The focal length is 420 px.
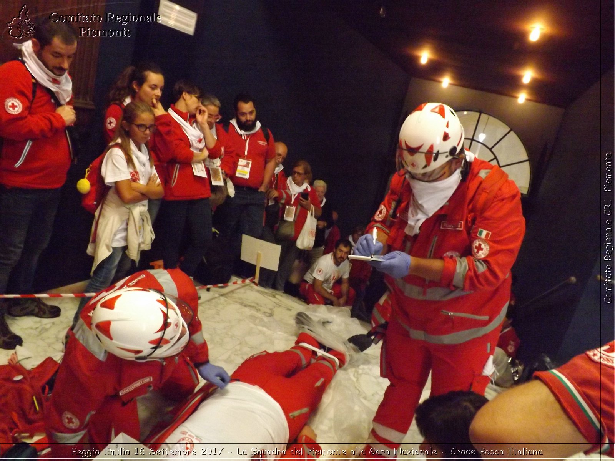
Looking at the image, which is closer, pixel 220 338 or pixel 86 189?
pixel 86 189

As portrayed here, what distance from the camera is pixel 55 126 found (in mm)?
1912

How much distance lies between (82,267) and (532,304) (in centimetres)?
338

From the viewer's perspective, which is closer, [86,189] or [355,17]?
[86,189]

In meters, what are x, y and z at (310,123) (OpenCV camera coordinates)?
(0.04, -1.20, 4.64)

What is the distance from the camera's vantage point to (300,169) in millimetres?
3586

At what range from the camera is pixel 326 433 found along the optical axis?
196 cm

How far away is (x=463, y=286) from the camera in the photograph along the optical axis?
1.37 m

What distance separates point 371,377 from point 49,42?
7.71 feet

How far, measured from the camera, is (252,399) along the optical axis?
1.55 metres

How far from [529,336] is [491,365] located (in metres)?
2.06

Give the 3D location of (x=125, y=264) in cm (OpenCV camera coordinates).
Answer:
(-104, 19, 238)

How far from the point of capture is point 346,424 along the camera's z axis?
2.02 meters

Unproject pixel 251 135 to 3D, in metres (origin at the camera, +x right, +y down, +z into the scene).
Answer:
(-0.42, -0.72, 3.17)

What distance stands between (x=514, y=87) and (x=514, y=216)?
5064 mm

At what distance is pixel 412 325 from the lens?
158cm

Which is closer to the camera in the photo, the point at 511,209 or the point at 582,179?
the point at 511,209

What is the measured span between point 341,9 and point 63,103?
3.03m

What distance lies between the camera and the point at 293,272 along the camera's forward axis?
3771 millimetres

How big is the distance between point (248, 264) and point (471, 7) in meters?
2.71

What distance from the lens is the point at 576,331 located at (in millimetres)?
2684

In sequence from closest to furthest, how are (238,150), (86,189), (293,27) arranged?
(86,189) → (238,150) → (293,27)

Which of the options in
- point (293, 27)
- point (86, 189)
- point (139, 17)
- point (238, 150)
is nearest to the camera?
point (86, 189)
